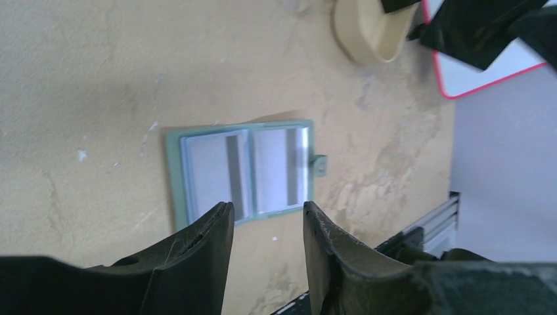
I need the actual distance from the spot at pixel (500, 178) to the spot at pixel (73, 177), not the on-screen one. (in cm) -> Around 75.3 centimeters, point to point.
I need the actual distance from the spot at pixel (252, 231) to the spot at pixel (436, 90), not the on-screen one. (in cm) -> Around 47.7 centimeters, point to point.
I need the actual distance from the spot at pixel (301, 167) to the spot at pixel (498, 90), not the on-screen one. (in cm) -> Around 52.1 centimeters, point to point.
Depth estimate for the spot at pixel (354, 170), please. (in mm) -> That's 416 millimeters.
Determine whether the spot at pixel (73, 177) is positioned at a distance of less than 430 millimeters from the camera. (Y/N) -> Y
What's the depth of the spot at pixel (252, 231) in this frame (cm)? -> It's about 31.0 centimeters away.
